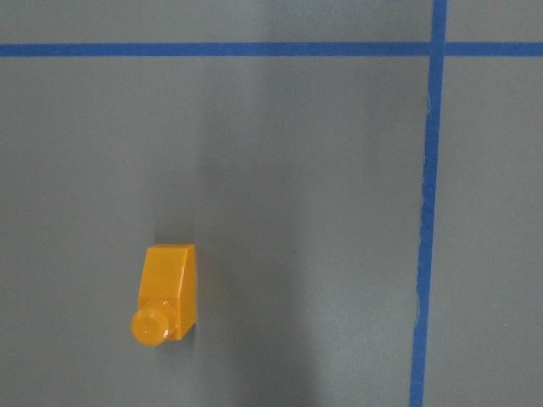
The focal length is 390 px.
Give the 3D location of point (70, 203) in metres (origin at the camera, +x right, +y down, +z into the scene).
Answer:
(-0.165, 0.001, 0.321)

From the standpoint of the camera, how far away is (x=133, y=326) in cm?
26.7

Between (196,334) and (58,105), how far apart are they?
0.709 feet

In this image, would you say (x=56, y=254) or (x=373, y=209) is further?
(x=56, y=254)

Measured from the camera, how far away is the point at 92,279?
12.75 inches

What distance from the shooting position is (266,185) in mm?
307

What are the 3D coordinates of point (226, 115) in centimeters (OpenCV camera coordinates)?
(-3.6, -6.7, 30.6)

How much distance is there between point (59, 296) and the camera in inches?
12.87

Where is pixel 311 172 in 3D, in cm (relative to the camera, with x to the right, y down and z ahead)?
(3.0, -2.3, 30.3)

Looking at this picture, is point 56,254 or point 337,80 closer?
point 337,80

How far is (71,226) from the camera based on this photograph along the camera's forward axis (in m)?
0.322

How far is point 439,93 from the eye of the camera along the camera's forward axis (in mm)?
291

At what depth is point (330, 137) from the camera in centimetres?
30.0

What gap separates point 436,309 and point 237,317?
0.512ft

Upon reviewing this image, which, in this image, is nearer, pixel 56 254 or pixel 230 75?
pixel 230 75

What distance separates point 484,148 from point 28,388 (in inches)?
16.56

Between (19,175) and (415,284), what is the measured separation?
33.0cm

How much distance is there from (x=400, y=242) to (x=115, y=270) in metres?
0.229

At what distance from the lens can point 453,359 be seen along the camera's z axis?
0.304 m

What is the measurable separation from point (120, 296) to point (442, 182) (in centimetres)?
27.1

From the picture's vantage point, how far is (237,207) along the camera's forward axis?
1.017 feet
